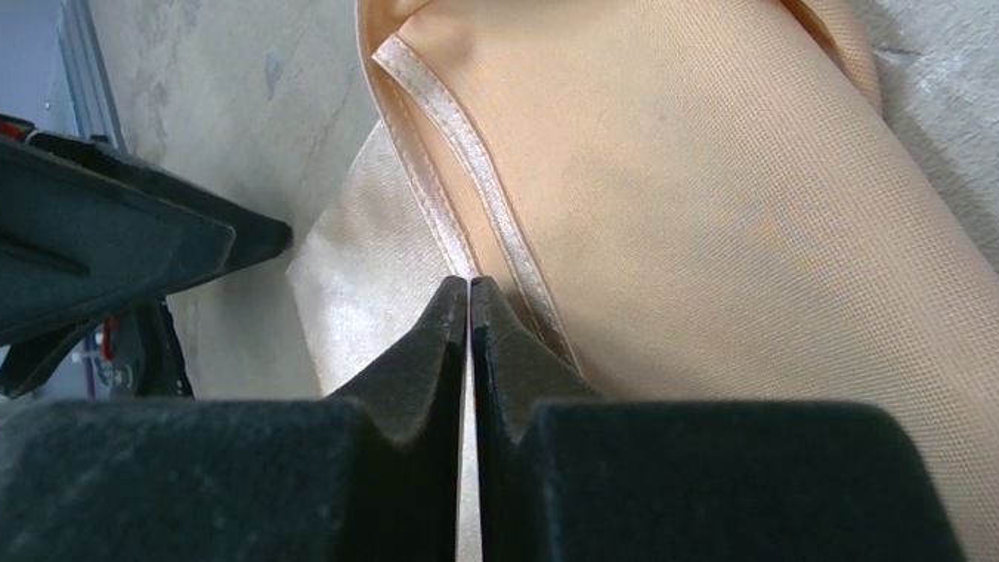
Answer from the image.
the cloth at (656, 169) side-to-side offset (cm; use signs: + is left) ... -3.5
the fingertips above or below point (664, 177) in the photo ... below
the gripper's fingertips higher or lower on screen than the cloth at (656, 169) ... lower
